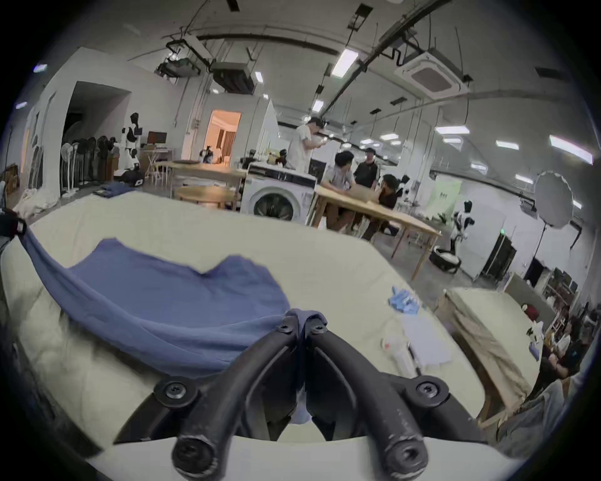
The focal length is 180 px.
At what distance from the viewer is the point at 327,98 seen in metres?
6.851

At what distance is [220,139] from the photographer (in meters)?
5.641

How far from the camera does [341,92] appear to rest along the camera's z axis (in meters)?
4.181

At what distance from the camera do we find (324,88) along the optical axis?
20.187 feet

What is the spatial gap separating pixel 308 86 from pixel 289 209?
27.935ft

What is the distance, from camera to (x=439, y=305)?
1.128 m

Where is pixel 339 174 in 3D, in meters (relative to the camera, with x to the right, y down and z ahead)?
(0.515, -0.865, 2.212)

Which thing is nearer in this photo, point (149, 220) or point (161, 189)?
point (149, 220)

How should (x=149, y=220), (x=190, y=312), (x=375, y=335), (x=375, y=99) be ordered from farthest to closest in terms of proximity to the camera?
(x=375, y=99)
(x=149, y=220)
(x=375, y=335)
(x=190, y=312)

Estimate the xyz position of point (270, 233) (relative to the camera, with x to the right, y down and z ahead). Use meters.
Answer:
(-0.142, -0.034, 0.850)

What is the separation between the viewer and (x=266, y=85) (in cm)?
628.7

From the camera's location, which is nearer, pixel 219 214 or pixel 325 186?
pixel 219 214

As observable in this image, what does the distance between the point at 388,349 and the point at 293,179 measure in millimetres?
1340

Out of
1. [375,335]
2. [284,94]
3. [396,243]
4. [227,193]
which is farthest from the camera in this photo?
[284,94]

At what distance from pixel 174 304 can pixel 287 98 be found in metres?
9.778

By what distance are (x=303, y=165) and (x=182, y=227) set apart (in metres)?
2.014

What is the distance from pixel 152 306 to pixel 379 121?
9.571 metres

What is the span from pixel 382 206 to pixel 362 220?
372mm

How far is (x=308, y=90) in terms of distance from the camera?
659.6 cm

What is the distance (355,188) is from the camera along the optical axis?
1.791m

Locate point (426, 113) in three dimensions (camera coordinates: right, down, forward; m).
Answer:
(4.694, -4.738, 4.372)

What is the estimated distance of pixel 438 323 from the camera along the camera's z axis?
0.488 meters

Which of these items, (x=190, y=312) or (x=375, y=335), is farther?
(x=375, y=335)
